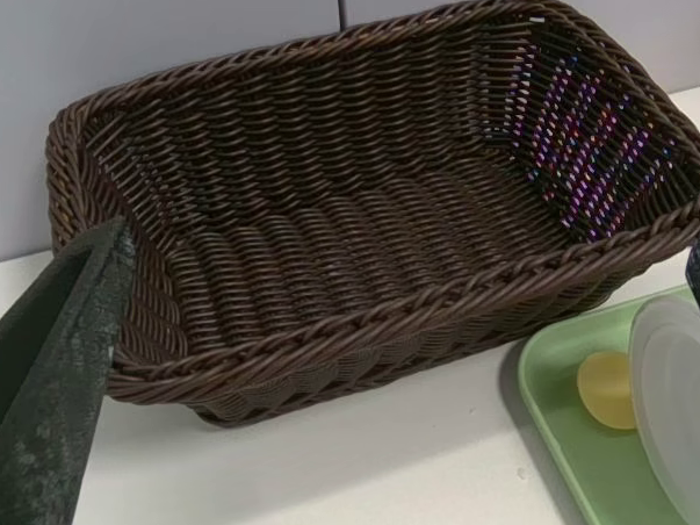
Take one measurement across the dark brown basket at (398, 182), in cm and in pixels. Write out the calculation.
Physical span ≈ 18.9 cm
Edges: (340, 32), (436, 364)
Span in the image = √((436 - 340)² + (364 - 32)²) = 346 px
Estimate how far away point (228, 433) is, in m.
0.38
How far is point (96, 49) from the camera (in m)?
0.39
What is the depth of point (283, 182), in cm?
45.5
